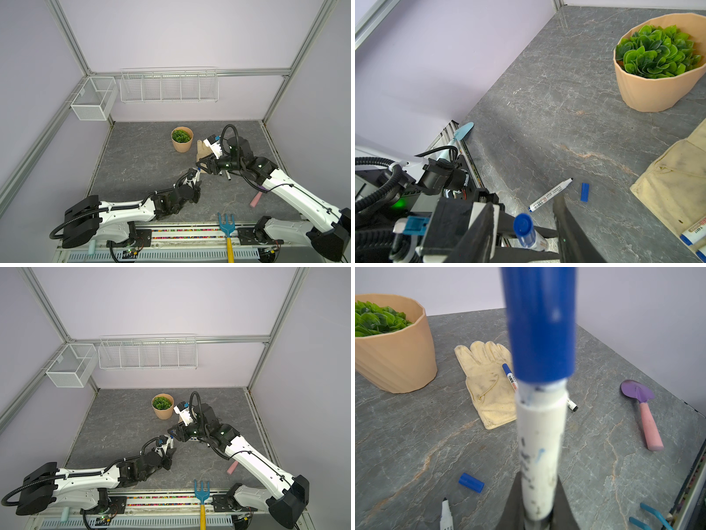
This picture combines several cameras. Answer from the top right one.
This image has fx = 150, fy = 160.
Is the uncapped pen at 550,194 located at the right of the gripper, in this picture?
Yep

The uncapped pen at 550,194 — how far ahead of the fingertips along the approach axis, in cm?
Around 17 cm

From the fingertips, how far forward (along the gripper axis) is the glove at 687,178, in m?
Around 0.12 m

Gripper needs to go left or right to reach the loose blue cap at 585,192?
Right

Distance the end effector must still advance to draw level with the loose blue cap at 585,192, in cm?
Around 15 cm

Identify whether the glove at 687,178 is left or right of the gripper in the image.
Right

